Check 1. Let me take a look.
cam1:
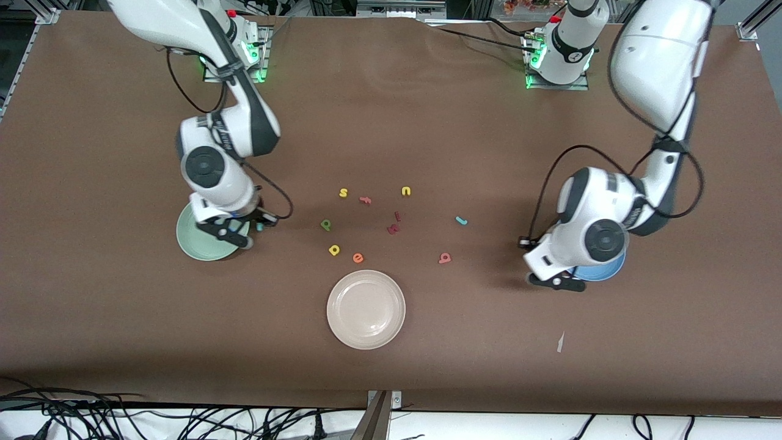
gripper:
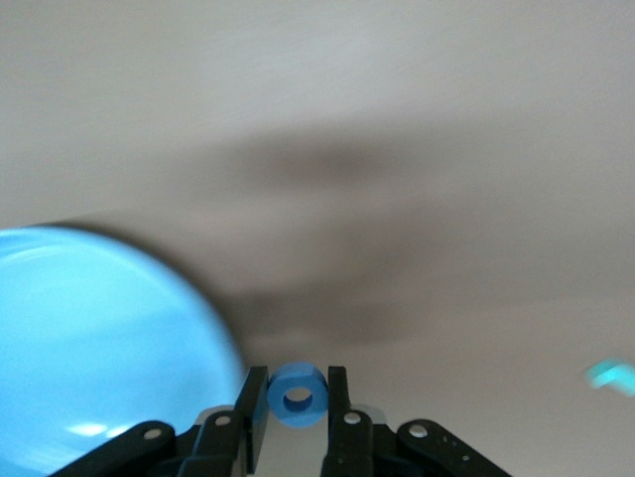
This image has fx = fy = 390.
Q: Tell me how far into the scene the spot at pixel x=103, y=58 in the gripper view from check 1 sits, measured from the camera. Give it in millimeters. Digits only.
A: 193
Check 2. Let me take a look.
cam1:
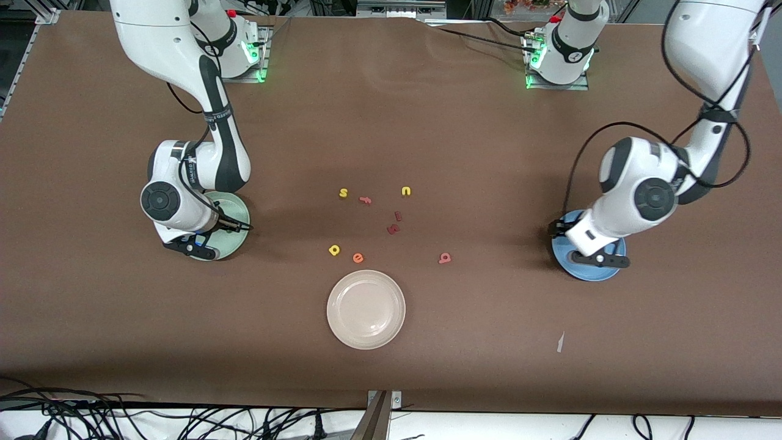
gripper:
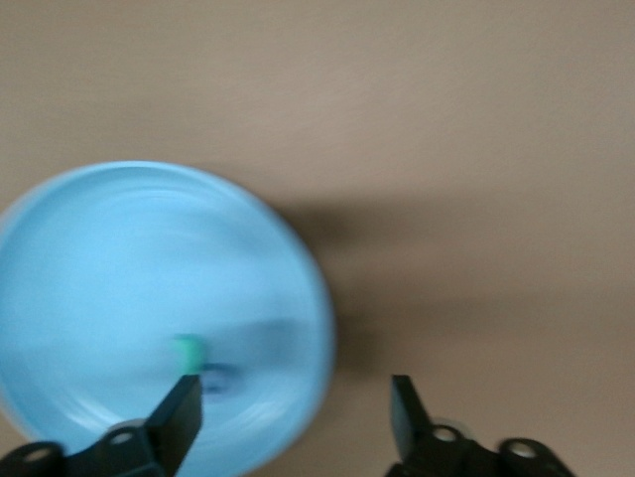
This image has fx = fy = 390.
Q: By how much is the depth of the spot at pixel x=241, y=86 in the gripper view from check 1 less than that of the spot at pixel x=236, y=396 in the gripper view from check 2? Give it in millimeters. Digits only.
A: 43
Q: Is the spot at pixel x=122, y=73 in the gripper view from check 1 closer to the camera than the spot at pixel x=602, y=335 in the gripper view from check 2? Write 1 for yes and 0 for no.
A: 1
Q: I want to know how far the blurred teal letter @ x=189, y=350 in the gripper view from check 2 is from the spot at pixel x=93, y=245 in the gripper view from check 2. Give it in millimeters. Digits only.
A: 84
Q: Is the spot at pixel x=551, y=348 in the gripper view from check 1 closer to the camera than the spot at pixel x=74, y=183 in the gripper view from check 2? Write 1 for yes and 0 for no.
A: 0
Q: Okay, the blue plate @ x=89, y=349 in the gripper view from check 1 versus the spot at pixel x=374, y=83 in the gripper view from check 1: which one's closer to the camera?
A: spot at pixel x=374, y=83 in the gripper view from check 1
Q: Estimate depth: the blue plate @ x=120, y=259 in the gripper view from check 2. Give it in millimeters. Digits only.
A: 227
